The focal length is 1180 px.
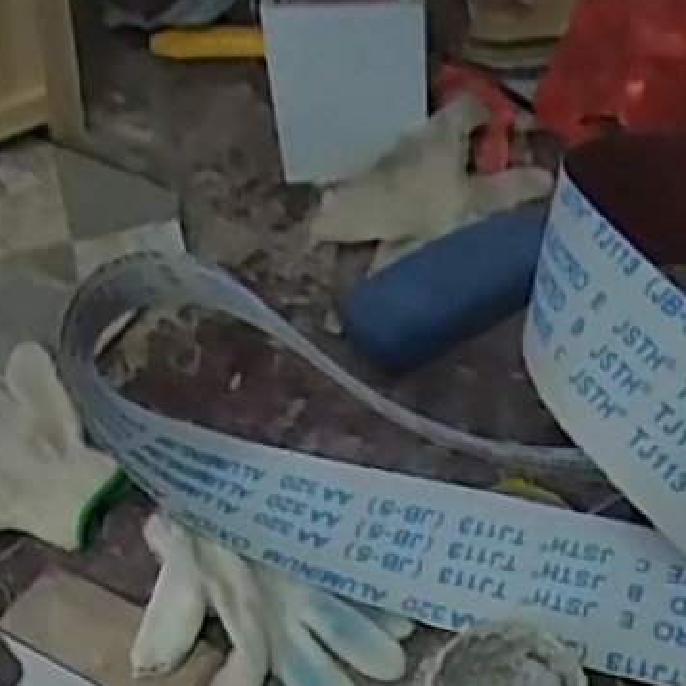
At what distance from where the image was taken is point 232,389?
0.768 m

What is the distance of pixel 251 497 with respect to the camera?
0.702m

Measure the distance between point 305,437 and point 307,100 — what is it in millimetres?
256

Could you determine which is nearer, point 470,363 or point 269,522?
point 269,522

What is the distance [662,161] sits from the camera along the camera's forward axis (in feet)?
2.413

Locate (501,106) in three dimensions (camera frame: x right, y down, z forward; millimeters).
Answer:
(119, -175, 893)

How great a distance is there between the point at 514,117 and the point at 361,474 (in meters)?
0.335

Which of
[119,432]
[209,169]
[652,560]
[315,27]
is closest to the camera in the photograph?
[652,560]

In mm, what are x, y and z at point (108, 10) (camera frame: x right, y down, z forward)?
(-188, -267, 1008)

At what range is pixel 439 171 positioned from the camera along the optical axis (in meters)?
0.860

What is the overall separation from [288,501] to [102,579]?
4.52 inches

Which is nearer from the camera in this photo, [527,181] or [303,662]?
[303,662]

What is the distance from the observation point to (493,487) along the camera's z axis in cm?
69.0

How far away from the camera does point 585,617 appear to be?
611mm

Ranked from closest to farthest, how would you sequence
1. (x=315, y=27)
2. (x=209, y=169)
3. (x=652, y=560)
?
1. (x=652, y=560)
2. (x=315, y=27)
3. (x=209, y=169)

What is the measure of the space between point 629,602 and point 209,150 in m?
0.490

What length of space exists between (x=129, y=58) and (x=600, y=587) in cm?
59.5

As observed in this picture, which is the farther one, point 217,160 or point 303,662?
point 217,160

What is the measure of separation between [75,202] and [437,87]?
280 millimetres

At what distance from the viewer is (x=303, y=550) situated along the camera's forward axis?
667 mm

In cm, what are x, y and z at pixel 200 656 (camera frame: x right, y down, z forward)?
(-7.6, 16.7, 62.4)

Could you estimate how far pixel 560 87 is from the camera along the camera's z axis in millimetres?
933

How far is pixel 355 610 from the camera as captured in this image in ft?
2.105
